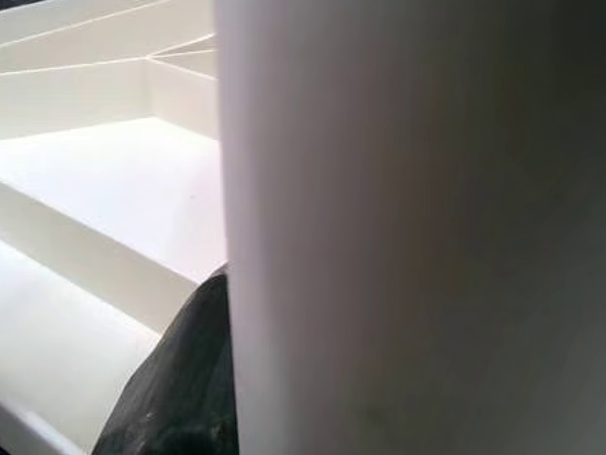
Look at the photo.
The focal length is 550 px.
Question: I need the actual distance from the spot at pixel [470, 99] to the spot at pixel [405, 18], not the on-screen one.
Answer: About 0.4 inches

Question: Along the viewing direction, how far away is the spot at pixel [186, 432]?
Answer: About 2.4 inches

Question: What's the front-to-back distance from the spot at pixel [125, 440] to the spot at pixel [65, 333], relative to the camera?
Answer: About 3.4 inches

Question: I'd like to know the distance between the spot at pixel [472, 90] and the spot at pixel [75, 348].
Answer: About 5.0 inches

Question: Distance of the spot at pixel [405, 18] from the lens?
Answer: About 1.8 inches

